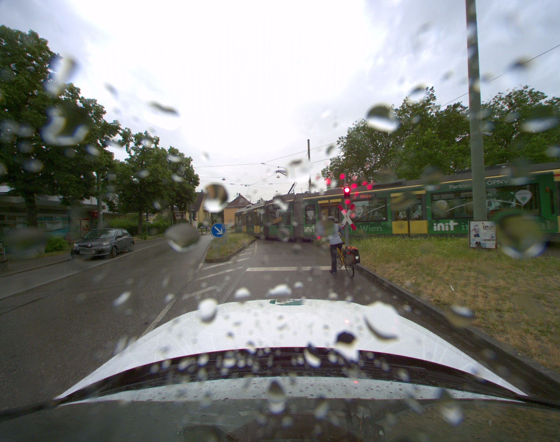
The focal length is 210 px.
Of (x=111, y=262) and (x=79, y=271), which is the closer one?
(x=79, y=271)

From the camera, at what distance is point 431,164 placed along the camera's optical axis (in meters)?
19.1

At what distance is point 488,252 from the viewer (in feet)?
20.4

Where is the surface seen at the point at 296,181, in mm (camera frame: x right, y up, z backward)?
(938, 2951, -16255)

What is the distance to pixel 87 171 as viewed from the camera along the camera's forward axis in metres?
13.8

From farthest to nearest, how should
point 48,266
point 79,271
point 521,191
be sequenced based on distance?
1. point 521,191
2. point 48,266
3. point 79,271

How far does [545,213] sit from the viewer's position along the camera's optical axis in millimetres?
8033

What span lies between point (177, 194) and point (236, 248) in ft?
82.2

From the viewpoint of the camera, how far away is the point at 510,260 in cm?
557

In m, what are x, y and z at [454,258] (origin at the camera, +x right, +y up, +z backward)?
(5.08, -1.14, -6.23)

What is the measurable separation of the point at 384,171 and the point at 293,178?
20.2 m

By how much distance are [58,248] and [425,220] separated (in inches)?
845

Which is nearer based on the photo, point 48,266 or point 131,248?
point 48,266

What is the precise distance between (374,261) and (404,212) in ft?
18.0

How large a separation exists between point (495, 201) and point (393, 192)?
3.88m

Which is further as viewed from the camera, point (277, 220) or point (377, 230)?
point (277, 220)

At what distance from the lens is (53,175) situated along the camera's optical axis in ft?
43.8

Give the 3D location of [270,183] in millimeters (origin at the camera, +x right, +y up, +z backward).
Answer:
(-1562, 4108, -24196)

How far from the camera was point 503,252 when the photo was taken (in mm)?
6279

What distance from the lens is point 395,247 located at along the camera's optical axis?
6.64 m

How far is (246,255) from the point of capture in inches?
357

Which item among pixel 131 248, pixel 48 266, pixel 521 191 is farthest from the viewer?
pixel 131 248

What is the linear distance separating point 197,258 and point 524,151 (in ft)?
106
